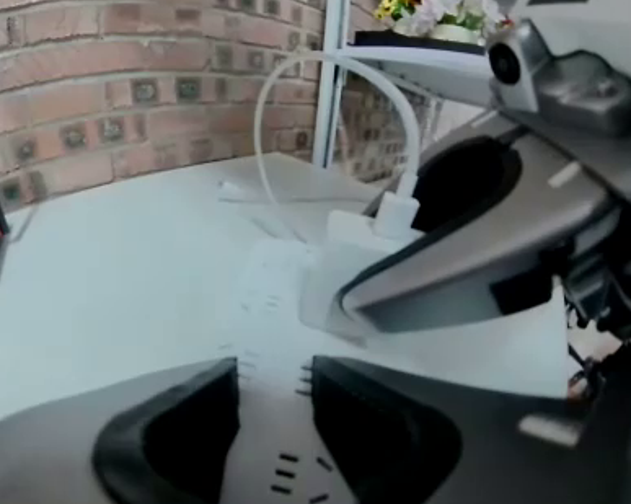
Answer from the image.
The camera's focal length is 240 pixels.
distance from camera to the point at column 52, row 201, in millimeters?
Approximately 239 mm.

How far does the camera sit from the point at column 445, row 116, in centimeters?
Close to 116.1 cm.

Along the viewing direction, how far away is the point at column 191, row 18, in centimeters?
Roughly 27.4 cm from the viewpoint.

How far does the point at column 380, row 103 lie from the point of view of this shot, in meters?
Looks like 0.805 m.

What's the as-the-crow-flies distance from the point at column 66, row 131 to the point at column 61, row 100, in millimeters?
Roughly 48 mm in a straight line.

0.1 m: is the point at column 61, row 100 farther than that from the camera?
Yes

